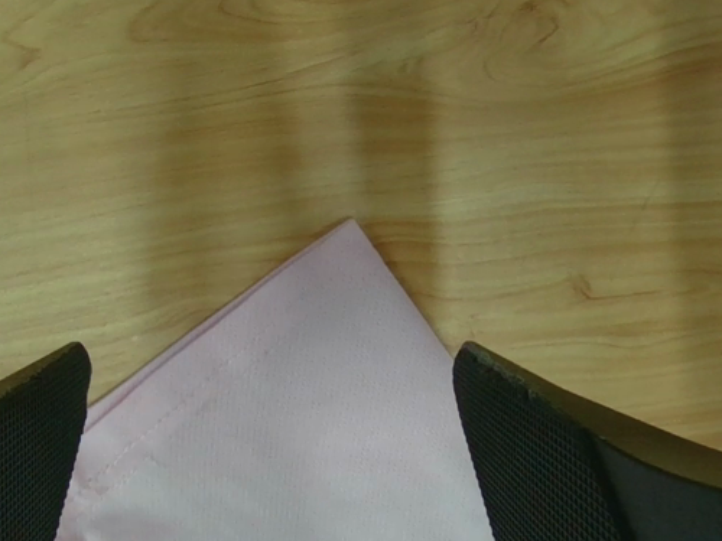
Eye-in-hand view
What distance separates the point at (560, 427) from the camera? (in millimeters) About 99mm.
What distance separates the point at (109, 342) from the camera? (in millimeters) About 181mm.
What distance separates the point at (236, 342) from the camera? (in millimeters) About 185mm.
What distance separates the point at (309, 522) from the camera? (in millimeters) About 208mm.
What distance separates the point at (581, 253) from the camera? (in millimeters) About 191mm.
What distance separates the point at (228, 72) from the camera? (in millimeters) About 164mm.
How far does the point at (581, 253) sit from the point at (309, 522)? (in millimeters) About 122mm.
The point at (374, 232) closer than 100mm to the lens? No.
